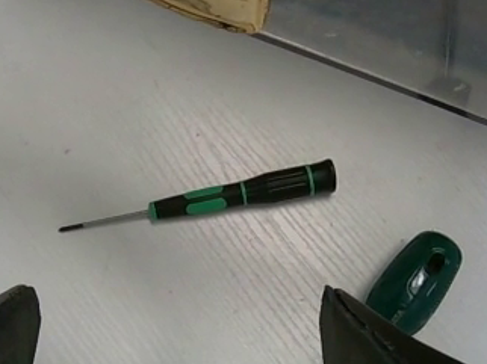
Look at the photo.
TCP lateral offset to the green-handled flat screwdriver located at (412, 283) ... right by 10 cm
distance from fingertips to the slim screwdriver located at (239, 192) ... 16 cm
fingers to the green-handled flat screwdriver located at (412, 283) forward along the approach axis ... 8 cm
